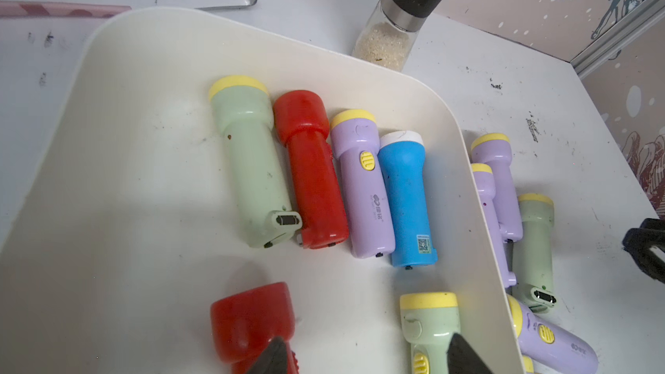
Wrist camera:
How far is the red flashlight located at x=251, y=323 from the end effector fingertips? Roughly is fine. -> 9 cm
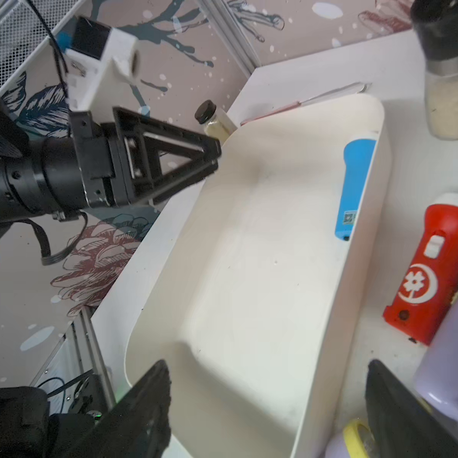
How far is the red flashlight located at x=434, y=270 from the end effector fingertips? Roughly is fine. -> 17 cm
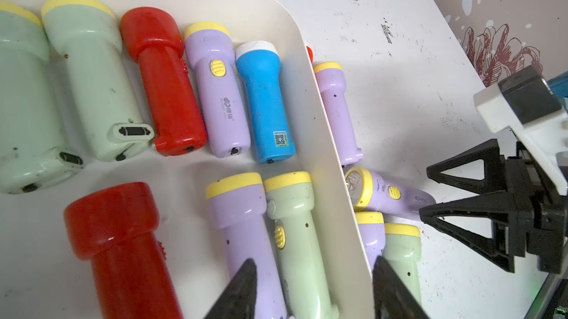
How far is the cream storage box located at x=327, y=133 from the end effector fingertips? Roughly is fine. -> 12 cm
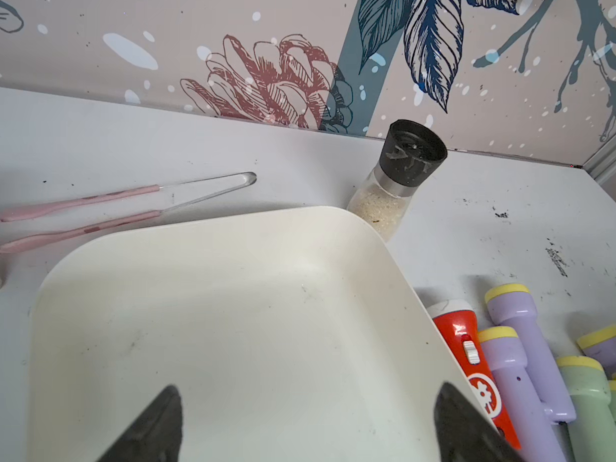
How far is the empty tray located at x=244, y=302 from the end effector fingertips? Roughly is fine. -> 22 cm
